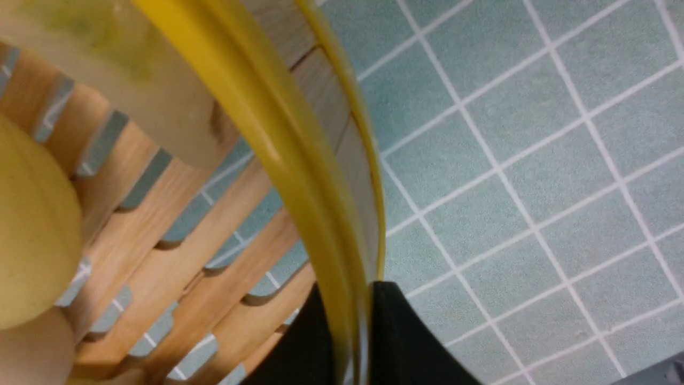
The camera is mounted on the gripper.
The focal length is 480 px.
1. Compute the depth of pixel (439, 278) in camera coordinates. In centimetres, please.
About 27.6 cm.
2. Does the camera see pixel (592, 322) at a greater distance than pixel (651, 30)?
Yes.
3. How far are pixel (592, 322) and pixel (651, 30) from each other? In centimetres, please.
About 15.9 cm.
